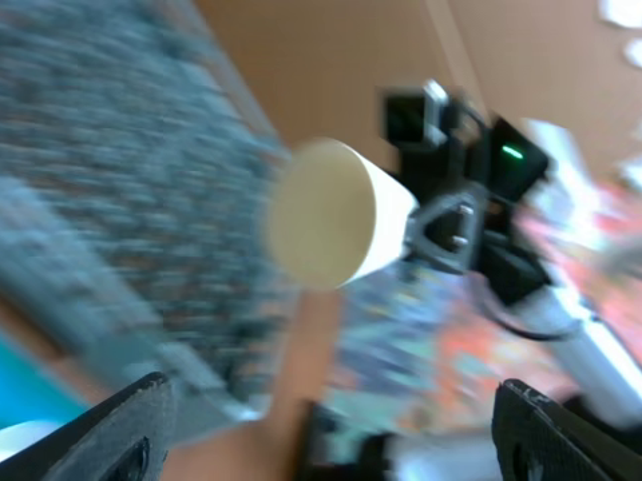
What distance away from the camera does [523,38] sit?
795 millimetres

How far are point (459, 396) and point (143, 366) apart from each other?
1.015 m

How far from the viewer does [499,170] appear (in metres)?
0.366

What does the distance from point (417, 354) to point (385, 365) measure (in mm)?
97

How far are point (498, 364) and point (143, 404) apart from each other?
1221 mm

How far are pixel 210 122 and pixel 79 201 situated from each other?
1.056 ft

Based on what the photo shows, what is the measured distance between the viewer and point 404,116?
1.072 feet

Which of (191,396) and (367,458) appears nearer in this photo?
(191,396)

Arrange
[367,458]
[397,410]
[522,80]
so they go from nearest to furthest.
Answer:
[367,458] → [522,80] → [397,410]

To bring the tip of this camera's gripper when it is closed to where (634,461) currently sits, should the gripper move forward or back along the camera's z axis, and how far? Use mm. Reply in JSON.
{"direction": "back", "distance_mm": 37}

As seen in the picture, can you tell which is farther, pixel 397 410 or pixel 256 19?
pixel 397 410

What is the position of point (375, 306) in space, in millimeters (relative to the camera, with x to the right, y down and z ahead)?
(148, 179, 1172)

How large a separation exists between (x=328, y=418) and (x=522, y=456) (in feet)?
2.355

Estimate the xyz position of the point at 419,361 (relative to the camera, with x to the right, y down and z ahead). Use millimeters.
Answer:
(275, 337, 1198)

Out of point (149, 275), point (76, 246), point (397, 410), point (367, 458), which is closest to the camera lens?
point (76, 246)

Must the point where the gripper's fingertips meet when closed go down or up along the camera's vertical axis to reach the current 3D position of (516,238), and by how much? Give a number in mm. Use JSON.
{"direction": "up", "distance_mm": 36}

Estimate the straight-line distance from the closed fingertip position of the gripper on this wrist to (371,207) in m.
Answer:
0.135

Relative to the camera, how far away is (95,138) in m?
0.521

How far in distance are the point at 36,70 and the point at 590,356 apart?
659 millimetres

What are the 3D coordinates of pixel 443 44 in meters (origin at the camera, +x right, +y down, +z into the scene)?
(0.224, -0.358, 0.785)

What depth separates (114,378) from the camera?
0.422 metres

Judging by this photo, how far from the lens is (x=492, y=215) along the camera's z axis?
1.259ft

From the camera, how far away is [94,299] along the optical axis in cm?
37.1

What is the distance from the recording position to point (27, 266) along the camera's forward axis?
0.356m

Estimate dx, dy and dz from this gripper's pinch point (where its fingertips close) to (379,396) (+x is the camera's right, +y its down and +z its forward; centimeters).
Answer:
(16.8, 41.8, 115.7)

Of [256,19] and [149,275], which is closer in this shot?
[149,275]

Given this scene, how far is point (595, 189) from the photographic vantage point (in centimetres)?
97.0
